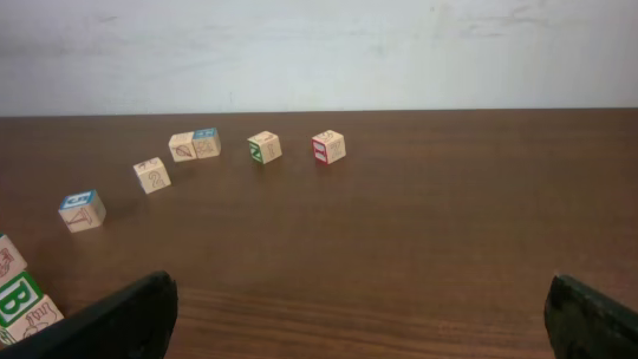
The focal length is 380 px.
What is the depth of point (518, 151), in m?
0.487
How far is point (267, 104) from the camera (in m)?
0.674
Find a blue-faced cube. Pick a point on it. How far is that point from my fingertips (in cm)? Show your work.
Where the fingertips would meet: pixel (358, 292), depth: about 9.5 cm
Blue-faced cube: pixel (83, 208), depth: about 40.2 cm
Forward = object depth - fingertip depth = 40.2 - 9.5 = 30.7 cm
Right of the fingertips: about -29.2 cm
Down from the fingertips: about 2.5 cm
Distance = sqrt(forward^2 + right^2 + down^2) = sqrt(30.7^2 + (-29.2)^2 + 2.5^2) = 42.4 cm
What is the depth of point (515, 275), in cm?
31.3
